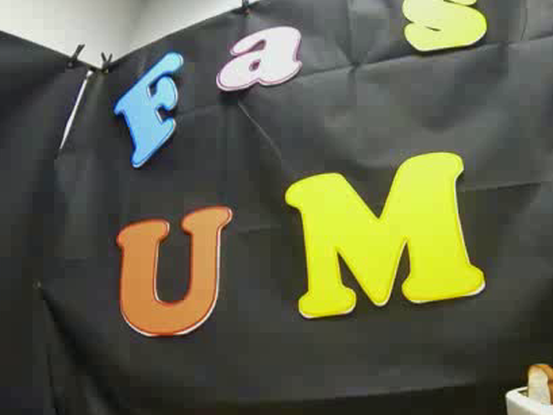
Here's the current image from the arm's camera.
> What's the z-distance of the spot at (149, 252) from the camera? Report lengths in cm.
Close to 93.4 centimeters.
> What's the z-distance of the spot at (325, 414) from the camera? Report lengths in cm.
Close to 66.7 centimeters.
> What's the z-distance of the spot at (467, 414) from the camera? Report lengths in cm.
Close to 57.9 centimeters.
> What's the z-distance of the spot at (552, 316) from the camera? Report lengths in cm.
Close to 56.4 centimeters.
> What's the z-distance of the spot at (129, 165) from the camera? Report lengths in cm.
Close to 108.1 centimeters.
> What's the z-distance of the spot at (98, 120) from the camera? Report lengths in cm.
Close to 119.6 centimeters.
